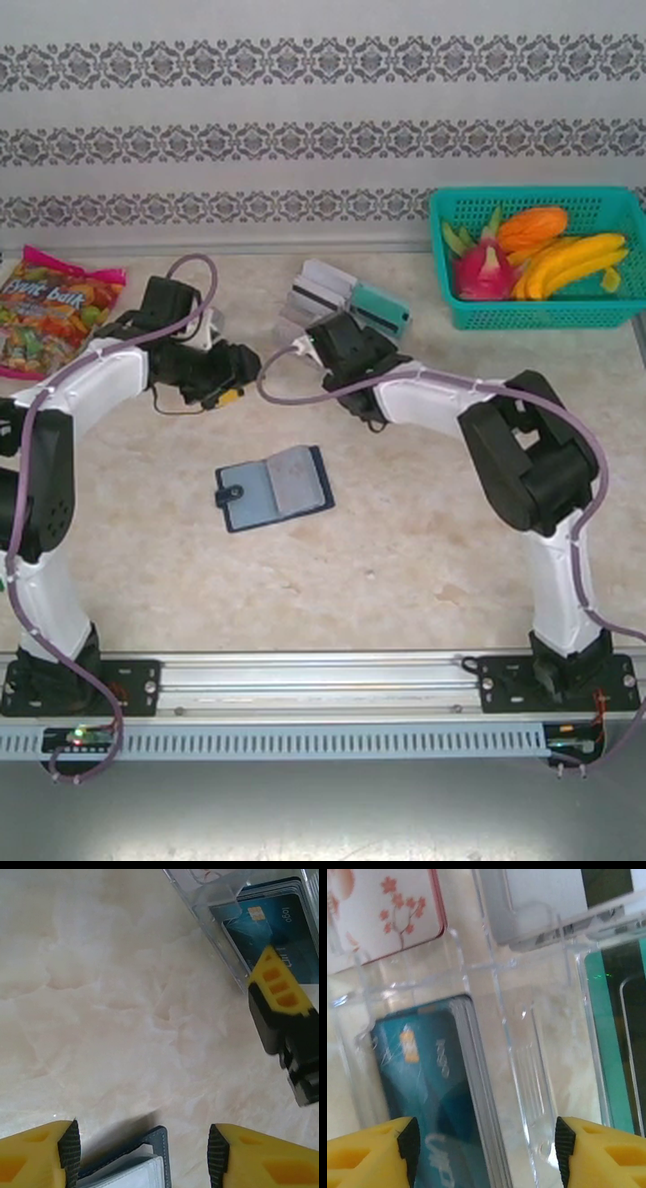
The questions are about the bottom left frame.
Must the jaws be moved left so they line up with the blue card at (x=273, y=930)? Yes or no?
No.
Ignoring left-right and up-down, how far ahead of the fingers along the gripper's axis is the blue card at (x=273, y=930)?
About 141 mm.
